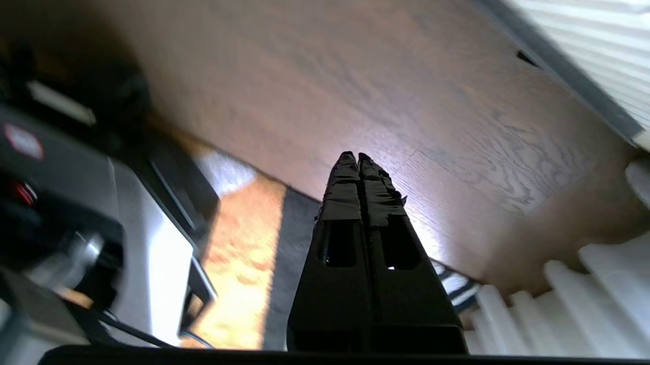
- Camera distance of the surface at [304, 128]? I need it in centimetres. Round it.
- ~63cm
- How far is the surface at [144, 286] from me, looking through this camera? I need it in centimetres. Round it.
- ~50cm
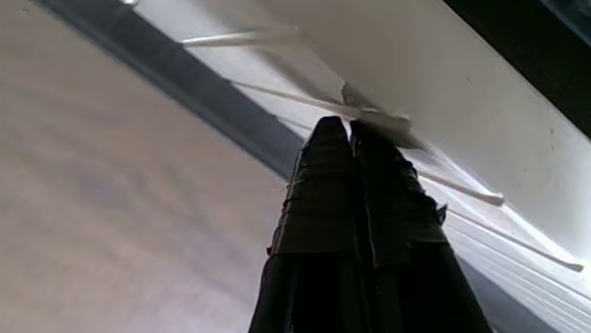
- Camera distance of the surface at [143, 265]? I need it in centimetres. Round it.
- ~52cm
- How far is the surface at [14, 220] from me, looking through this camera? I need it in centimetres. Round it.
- ~48cm
